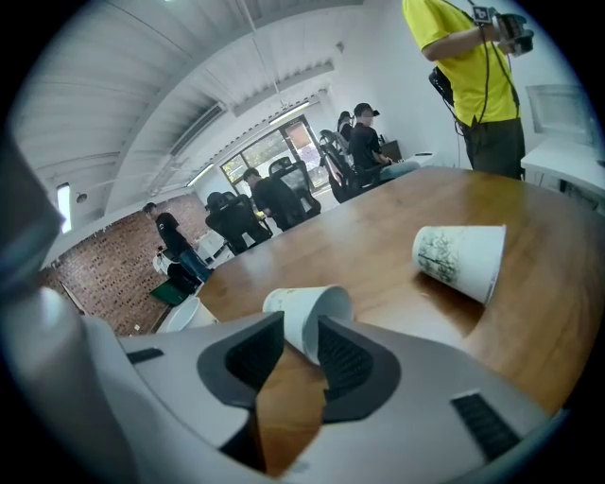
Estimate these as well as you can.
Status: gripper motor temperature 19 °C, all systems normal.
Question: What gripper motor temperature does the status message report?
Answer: The gripper motor temperature is 19 °C.

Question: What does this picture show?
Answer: A gripper reaches toward paper cups on a wooden table in an office, with several people in the background.

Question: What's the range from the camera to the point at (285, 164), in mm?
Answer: 1397

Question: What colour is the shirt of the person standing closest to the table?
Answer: The shirt is bright yellow.

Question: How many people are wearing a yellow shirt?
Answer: Just one.

